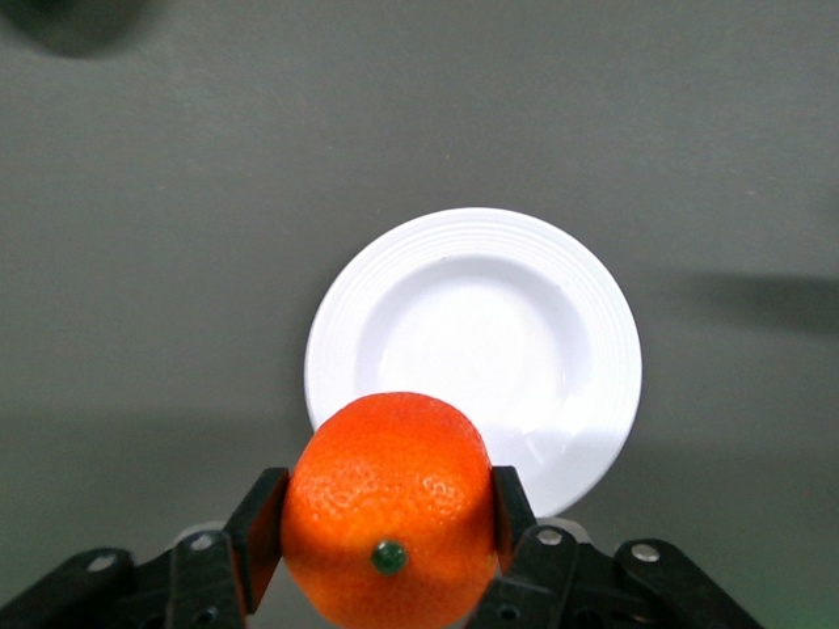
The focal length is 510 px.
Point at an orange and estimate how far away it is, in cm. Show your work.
Position in the image: (388, 531)
Edges: (283, 510), (492, 510)
Size in the image = 492 − 283 = 209 px
Real size ≈ 5.7 cm
Distance from the camera = focal length × real size / size in the image = 510 × 5.7 / 209 = 13.9 cm
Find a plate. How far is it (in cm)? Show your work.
Position in the image: (479, 308)
Edges: (331, 285), (636, 406)
Size in the image = √((636 − 331)² + (406 − 285)²) = 328 px
Real size ≈ 20.8 cm
Distance from the camera = focal length × real size / size in the image = 510 × 20.8 / 328 = 32.3 cm
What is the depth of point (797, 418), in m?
0.363
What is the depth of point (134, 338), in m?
0.357
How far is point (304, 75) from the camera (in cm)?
33.5
